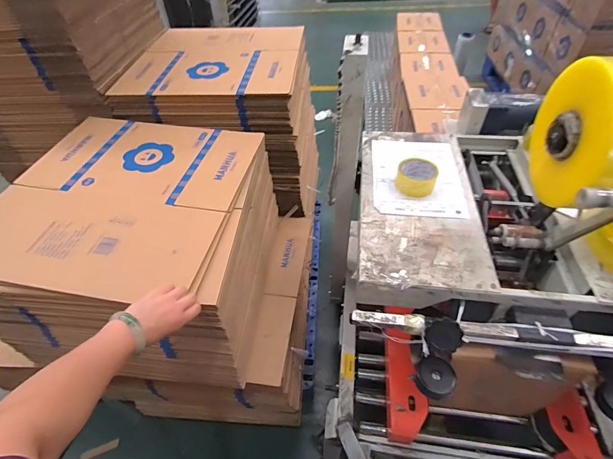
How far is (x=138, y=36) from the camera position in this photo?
4.395 feet

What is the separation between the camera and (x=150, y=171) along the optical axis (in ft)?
3.140

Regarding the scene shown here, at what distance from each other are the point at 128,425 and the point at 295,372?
0.738 meters

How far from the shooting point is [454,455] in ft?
3.095

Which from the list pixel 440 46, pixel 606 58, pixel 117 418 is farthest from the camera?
pixel 440 46

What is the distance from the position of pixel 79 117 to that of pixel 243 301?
87.0 centimetres

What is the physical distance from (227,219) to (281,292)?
0.385m

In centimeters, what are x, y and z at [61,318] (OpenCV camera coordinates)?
(-53.8, 19.4, 75.6)

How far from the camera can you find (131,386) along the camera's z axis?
116.0 centimetres

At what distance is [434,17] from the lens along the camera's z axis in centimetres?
231.3

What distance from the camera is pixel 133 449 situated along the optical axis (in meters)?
1.326

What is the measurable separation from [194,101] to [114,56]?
14.09 inches

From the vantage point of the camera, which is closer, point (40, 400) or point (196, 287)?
point (40, 400)

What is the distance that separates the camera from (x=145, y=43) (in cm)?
134.9

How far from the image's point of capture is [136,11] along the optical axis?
130.9 centimetres

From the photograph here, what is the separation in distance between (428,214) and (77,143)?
3.233ft

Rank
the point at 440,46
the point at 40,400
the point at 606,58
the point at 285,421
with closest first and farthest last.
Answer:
the point at 40,400
the point at 606,58
the point at 285,421
the point at 440,46

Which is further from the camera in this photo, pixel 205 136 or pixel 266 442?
pixel 266 442

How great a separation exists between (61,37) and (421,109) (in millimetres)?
1262

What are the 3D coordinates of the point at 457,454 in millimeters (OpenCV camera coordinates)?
(392, 587, 940)

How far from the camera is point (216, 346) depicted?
0.781 m

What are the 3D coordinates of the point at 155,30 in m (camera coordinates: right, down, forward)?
(-0.636, -0.838, 1.464)
